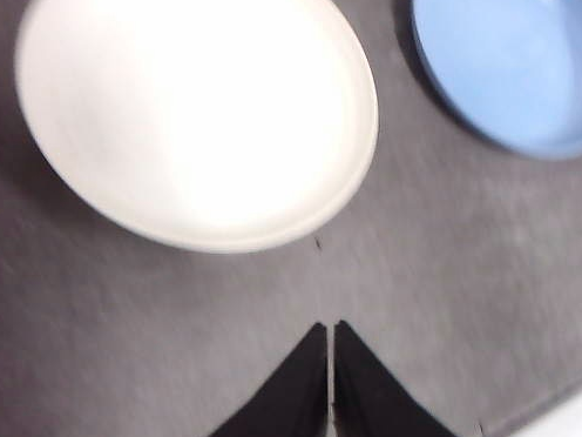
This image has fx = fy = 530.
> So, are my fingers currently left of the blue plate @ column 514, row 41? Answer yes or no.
Yes.
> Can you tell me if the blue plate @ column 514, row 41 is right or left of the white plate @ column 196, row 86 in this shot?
right
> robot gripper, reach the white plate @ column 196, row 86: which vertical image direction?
up
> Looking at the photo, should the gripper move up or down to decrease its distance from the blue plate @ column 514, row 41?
up
